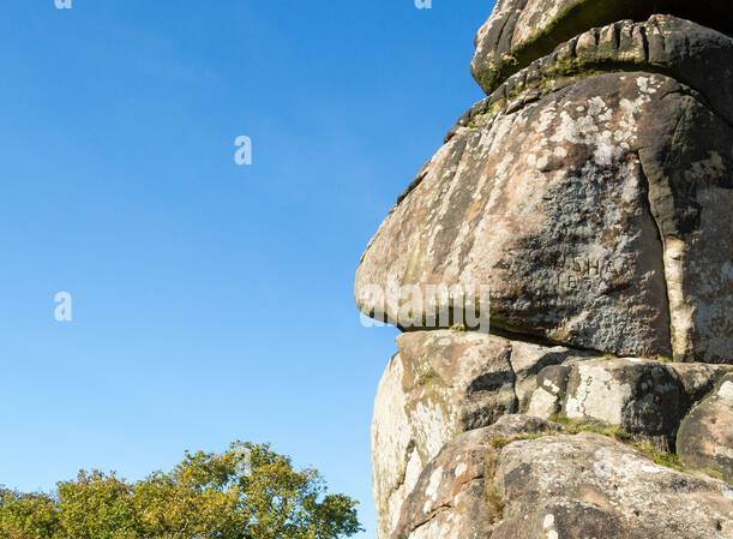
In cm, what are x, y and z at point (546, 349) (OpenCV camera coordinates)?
(268, 120, 1386)

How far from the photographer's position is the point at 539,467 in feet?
34.5

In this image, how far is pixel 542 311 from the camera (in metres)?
14.0

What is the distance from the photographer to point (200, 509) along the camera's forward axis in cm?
2723

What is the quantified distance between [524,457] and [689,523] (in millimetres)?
2025

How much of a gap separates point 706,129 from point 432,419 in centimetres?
641

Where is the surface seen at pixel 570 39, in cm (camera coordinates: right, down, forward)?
(358, -399, 1679)

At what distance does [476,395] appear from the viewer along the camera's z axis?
44.8ft

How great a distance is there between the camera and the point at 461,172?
16206mm

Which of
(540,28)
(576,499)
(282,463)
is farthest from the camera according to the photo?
(282,463)

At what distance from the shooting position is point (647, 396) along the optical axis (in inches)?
516

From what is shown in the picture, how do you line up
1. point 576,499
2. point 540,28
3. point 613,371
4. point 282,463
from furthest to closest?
point 282,463 → point 540,28 → point 613,371 → point 576,499

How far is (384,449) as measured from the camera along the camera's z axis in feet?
51.7

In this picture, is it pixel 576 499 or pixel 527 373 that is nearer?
pixel 576 499

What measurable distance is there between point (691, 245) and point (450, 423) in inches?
185

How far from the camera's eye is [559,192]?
14.3m

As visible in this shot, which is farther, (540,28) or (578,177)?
(540,28)

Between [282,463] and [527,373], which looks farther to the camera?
[282,463]

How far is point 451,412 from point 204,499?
15.7 m

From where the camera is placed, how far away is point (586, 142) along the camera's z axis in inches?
581

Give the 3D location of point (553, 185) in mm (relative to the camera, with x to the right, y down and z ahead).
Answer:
(2846, -1256, 14369)

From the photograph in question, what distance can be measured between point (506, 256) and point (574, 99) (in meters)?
3.09

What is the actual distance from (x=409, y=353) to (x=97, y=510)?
18.0m
